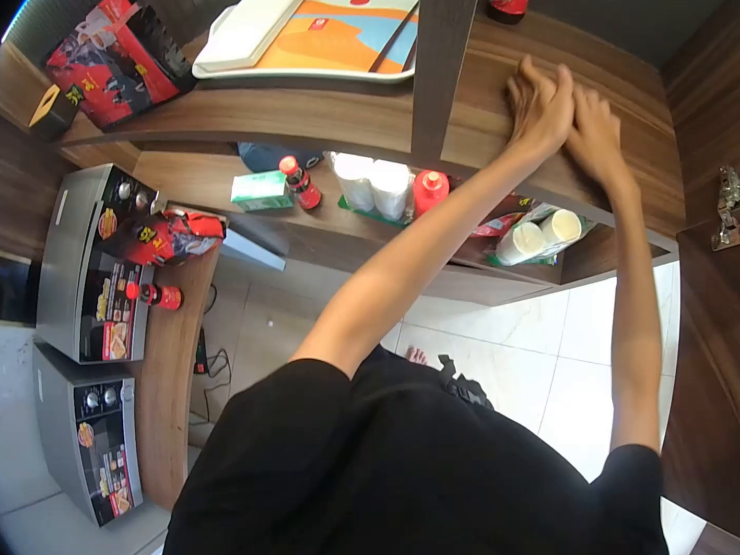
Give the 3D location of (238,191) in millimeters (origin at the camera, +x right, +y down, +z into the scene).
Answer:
(-330, -209, 728)

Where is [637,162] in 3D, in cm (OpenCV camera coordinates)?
(34.1, -15.9, 28.9)

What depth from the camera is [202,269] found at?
80.2cm

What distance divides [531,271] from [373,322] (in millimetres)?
584

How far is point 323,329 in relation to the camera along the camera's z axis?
0.27 meters

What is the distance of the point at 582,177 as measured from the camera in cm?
30.3

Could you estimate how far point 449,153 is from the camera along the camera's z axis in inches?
12.64

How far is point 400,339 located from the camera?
4.827 ft

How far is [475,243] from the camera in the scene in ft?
2.42

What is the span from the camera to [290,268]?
1646 millimetres

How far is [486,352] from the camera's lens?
1.42 m

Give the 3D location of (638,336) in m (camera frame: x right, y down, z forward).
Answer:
(0.276, 0.061, 0.242)

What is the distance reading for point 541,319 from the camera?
1.44m
